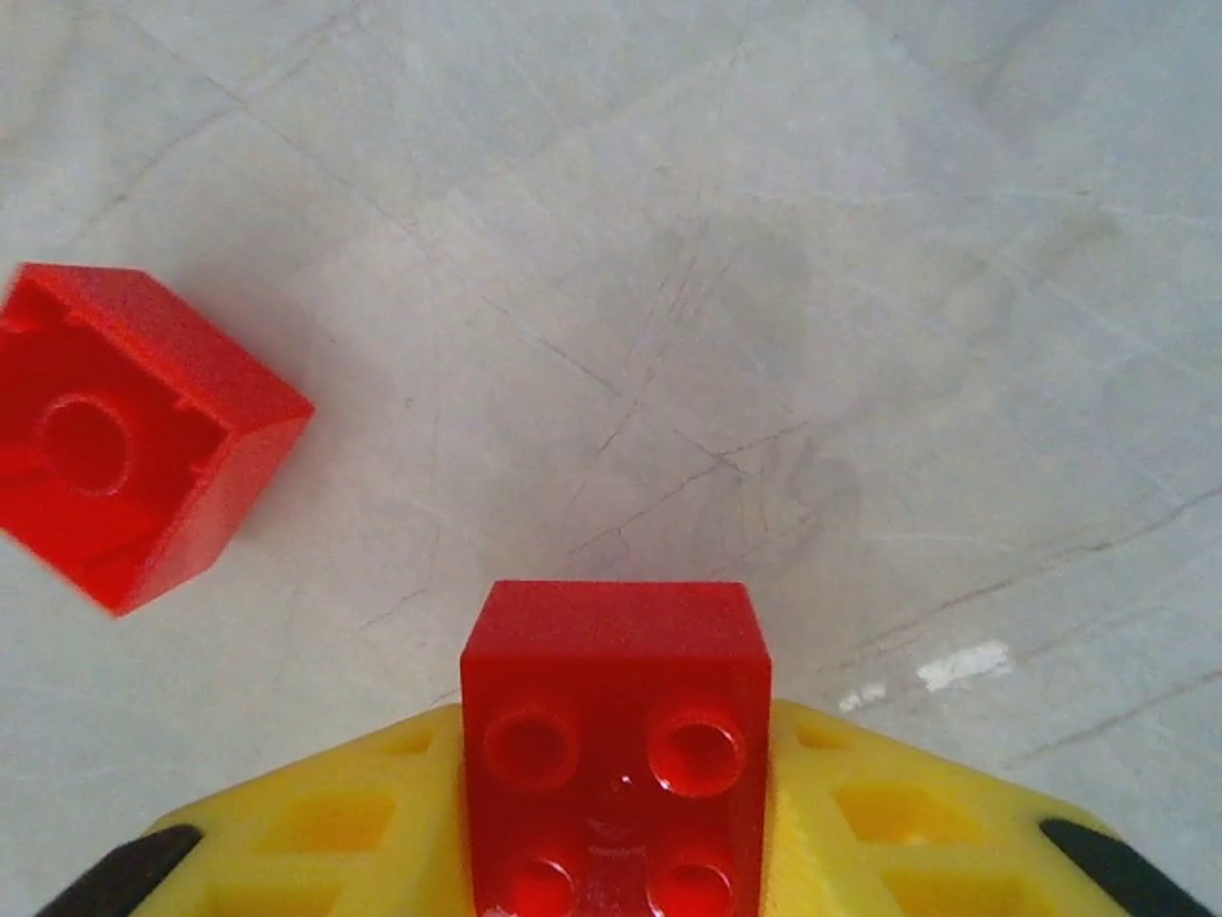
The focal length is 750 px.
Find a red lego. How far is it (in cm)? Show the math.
Position in the image: (617, 698)
Edge pixels: (466, 749), (766, 749)
Apparent size = 766 - 466 = 300 px
Physical size ~ 3.2 cm
Depth = focal length * physical size / apparent size = 750 * 3.2 / 300 = 8.0 cm
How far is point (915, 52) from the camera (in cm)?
9.1
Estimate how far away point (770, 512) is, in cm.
10.5
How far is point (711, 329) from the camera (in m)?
0.10
